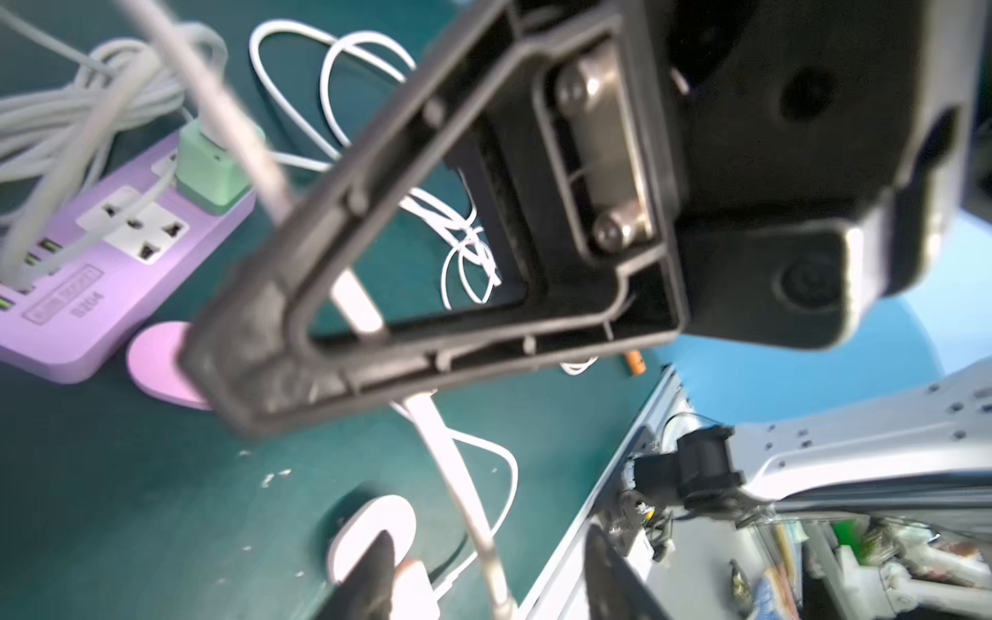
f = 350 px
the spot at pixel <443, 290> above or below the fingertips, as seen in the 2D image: Above.
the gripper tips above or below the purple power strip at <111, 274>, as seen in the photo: Below.
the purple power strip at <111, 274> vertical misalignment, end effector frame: 3.6 cm up.
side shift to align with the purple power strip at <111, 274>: 18.9 cm left.
